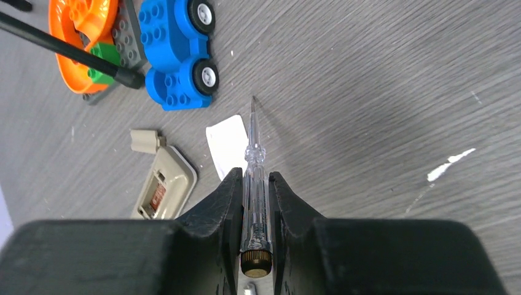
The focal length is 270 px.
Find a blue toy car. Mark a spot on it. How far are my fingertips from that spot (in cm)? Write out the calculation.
Where the fingertips would meet: at (256, 178), depth ≈ 14.9 cm
Blue toy car: at (176, 21), depth ≈ 19.9 cm
Forward = object depth - fingertip depth = 19.9 - 14.9 = 5.0 cm
Right of the fingertips ≈ -6.1 cm
Down from the fingertips ≈ -11.3 cm
Total distance = √(forward² + right² + down²) = √(5.0² + (-6.1)² + (-11.3)²) = 13.8 cm
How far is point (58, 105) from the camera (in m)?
0.396
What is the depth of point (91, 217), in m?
0.381
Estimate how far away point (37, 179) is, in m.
0.484
